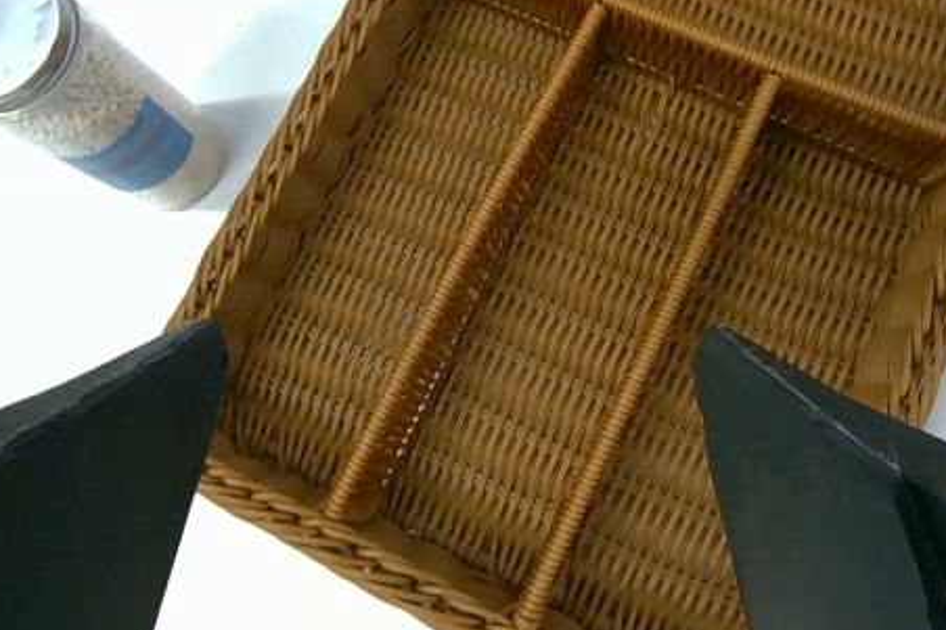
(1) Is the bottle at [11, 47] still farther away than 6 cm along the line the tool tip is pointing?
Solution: yes
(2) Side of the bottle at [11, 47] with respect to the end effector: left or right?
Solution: left
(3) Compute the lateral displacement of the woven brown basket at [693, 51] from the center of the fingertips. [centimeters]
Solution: right 9.8
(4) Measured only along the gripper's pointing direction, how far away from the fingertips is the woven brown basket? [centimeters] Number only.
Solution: 22.5
